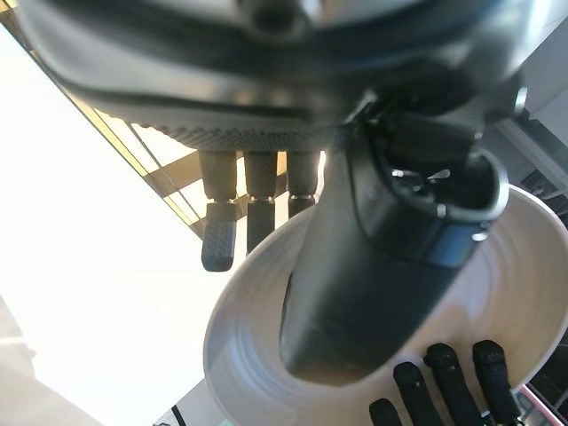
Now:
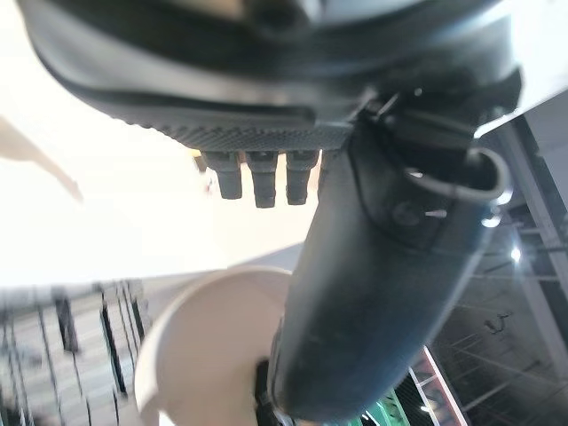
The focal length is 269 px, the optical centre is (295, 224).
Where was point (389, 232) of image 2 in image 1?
on the gripper
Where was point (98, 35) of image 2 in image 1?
on the gripper
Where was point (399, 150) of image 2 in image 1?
on the gripper
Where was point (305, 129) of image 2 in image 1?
on the gripper
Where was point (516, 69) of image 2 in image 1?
on the gripper
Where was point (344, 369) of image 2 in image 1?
on the gripper
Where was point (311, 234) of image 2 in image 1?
moved
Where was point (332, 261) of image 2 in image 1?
on the gripper
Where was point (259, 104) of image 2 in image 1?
on the gripper
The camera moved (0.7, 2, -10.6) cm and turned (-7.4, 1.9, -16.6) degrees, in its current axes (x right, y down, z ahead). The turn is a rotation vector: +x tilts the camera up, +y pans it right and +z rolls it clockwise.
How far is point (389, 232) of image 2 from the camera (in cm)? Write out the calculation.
Match in image 1: it moves with the camera, so can't triangulate
Depth ≈ 5.5 cm
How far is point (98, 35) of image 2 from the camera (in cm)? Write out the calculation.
Match in image 1: it moves with the camera, so can't triangulate
Depth ≈ 4.3 cm
